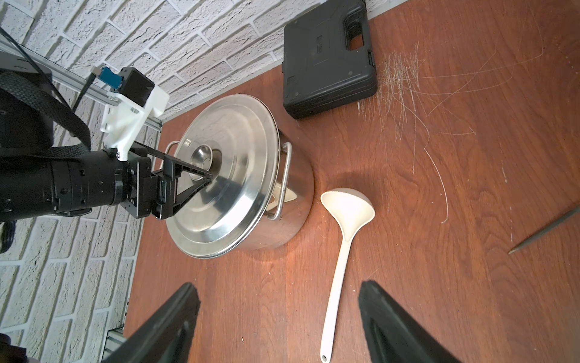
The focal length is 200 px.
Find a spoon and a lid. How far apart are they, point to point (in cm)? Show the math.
Spoon: pixel (345, 202), depth ~ 33.6 cm
Lid: pixel (234, 126), depth ~ 33.4 cm
Gap in the image plane ~ 21.6 cm
Depth gap = 33.6 - 33.4 = 0.2 cm
Distance = sqrt(gap in the image plane**2 + depth gap**2) = sqrt(21.6**2 + 0.2**2) = 21.6 cm
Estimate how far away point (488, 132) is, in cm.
30.3
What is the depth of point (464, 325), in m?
0.27
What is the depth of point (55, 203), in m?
0.21
